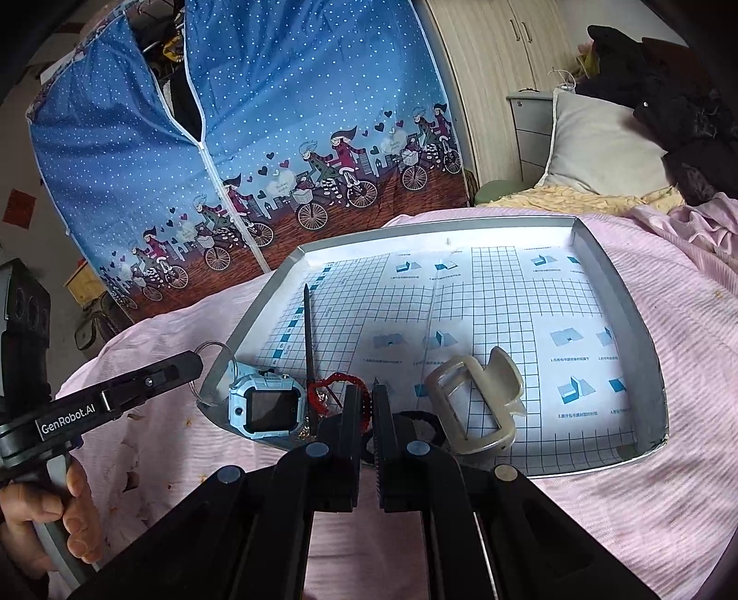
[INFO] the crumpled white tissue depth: not in view
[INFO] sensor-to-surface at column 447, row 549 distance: 37 millimetres
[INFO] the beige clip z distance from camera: 144 millimetres
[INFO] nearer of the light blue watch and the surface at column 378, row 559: the surface at column 378, row 559
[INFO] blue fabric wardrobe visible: yes
